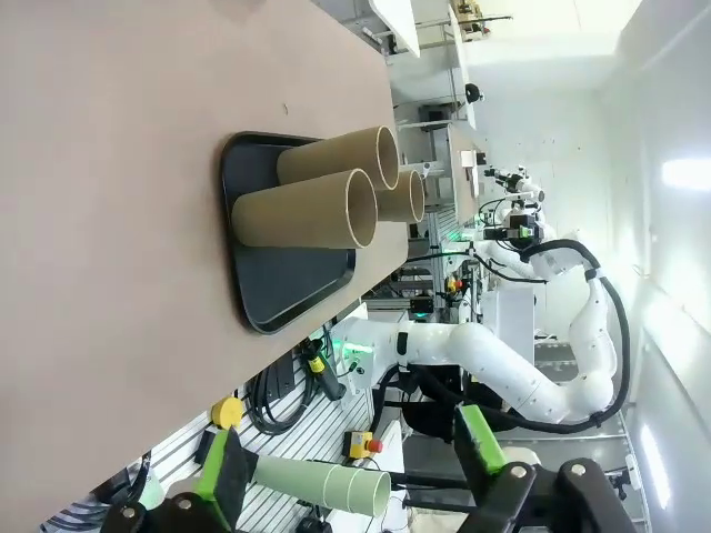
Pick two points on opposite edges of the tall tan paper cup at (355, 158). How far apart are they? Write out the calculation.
Real size ≈ 16.2 cm
Edge pixels: (279, 158), (397, 158)
Size in the image = 397 - 279 = 118 px
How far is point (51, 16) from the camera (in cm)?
21.2
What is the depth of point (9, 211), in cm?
21.5
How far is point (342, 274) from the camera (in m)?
0.730
